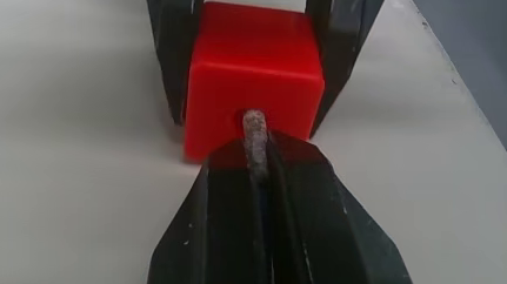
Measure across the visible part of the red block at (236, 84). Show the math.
Physical size: about 3.1 cm
Edges: (189, 80), (322, 93)
Apparent size = sqrt((322 - 189)^2 + (93 - 80)^2) = 134 px
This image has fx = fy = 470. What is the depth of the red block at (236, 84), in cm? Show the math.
Depth = focal length * physical size / apparent size = 470 * 3.1 / 134 = 10.9 cm
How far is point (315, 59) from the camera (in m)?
0.110
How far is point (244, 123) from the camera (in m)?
0.110
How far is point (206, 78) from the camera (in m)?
0.107
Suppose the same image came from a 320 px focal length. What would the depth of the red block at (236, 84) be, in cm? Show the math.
Depth = focal length * physical size / apparent size = 320 * 3.1 / 134 = 7.4 cm
